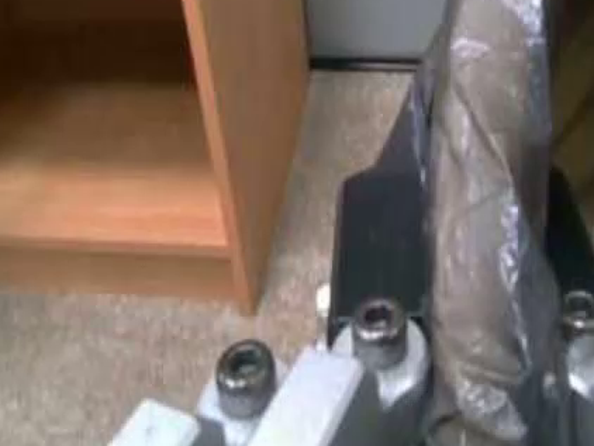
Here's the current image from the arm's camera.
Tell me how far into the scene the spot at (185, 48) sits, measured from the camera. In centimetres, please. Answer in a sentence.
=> From the lens, the spot at (185, 48) is about 86.1cm away.
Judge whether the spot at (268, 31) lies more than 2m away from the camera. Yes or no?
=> no
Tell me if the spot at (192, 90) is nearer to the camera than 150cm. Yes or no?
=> yes
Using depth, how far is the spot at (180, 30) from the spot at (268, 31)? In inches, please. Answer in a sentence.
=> The Euclidean distance from the spot at (180, 30) to the spot at (268, 31) measures 8.8in.
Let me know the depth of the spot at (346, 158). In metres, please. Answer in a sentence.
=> Measured from the camera, the spot at (346, 158) is 0.815m away.
